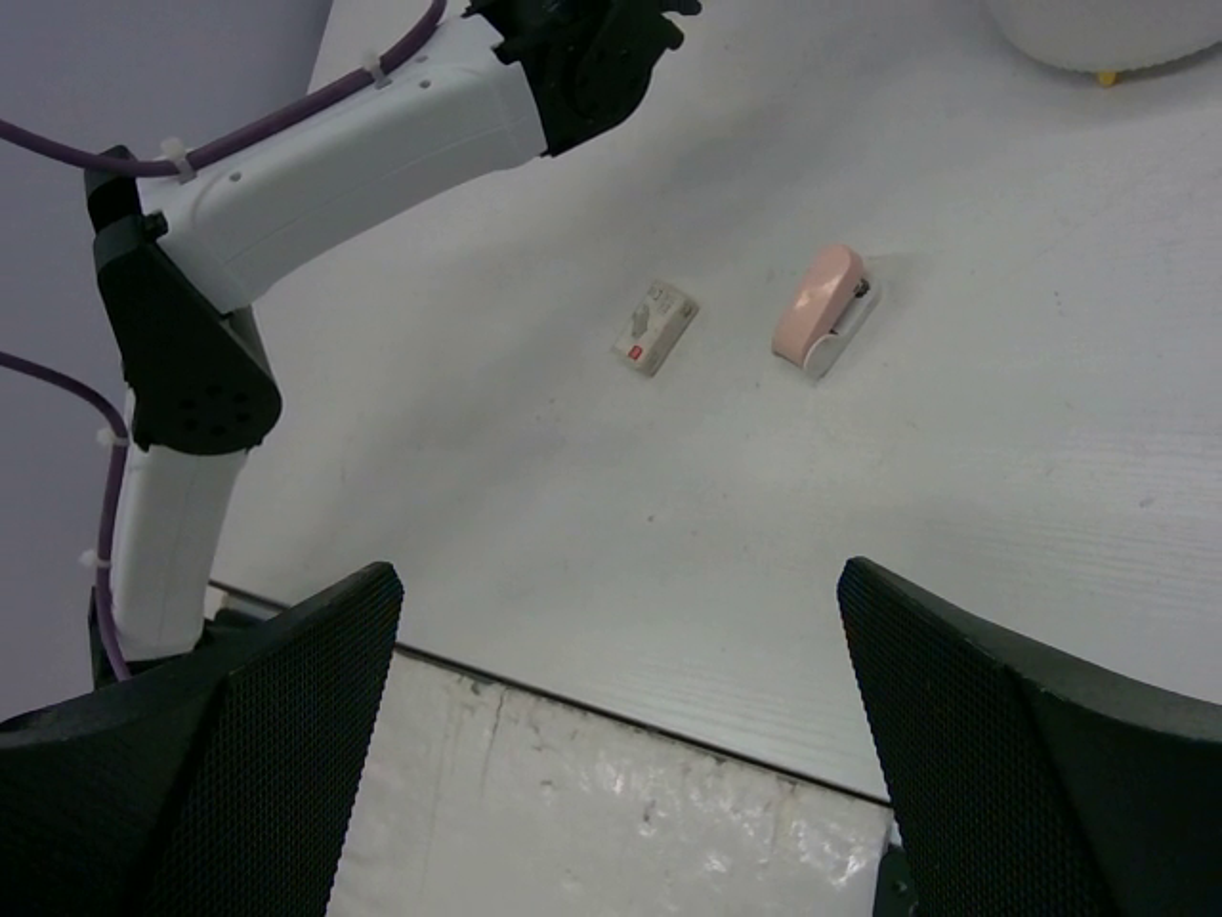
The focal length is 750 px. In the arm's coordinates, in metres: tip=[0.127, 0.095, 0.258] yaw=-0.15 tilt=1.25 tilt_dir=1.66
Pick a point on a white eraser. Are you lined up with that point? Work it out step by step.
White eraser: pixel (663, 314)
Spot straight below the gripper: (937, 639)
Error right in the image ≈ -0.135 m
Error up in the image ≈ 0.201 m
Image right, in the arm's axes = (cos(yaw), sin(yaw)) = (cos(-0.15), sin(-0.15)) = (0.989, -0.149)
Image up, in the arm's axes = (-sin(yaw), cos(yaw)) = (0.149, 0.989)
Move = error right × image right + error up × image up = -0.135 × (0.989, -0.149) + 0.201 × (0.149, 0.989) = (-0.104, 0.219) m
Goal = tip + move = (0.127, 0.095) + (-0.104, 0.219) = (0.023, 0.314) m
Distance to move = √((-0.104)² + 0.219²) = 0.242 m
Lined up (within 0.02 m)? 0.242 ≥ 0.02, so no
